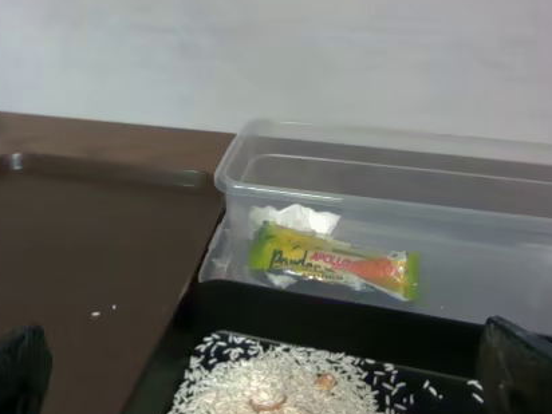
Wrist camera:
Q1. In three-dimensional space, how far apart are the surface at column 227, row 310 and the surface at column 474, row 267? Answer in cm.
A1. approximately 22 cm

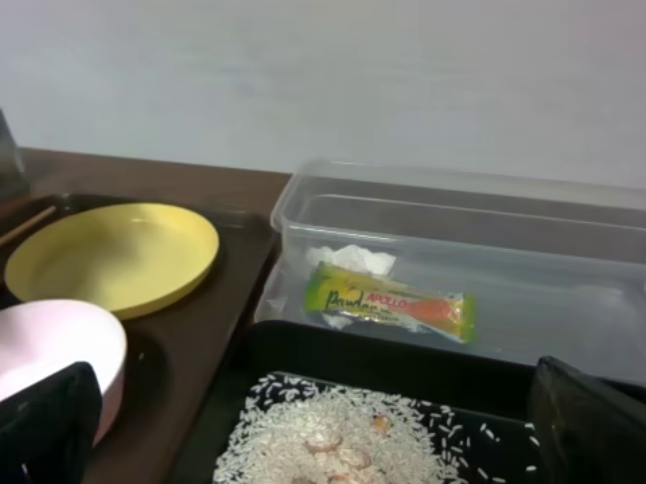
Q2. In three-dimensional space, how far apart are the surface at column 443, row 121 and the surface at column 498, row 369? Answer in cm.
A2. approximately 37 cm

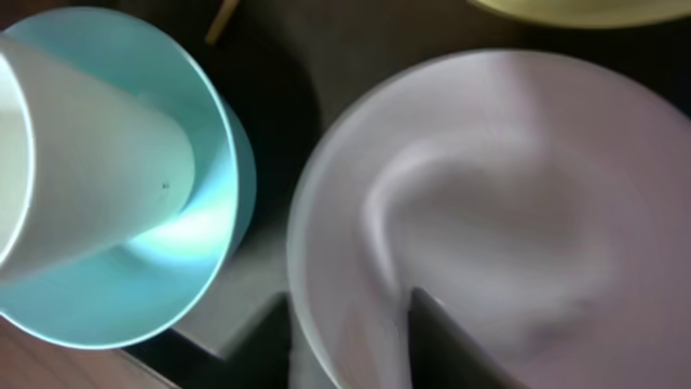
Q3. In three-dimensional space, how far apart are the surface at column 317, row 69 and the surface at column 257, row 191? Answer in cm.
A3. approximately 6 cm

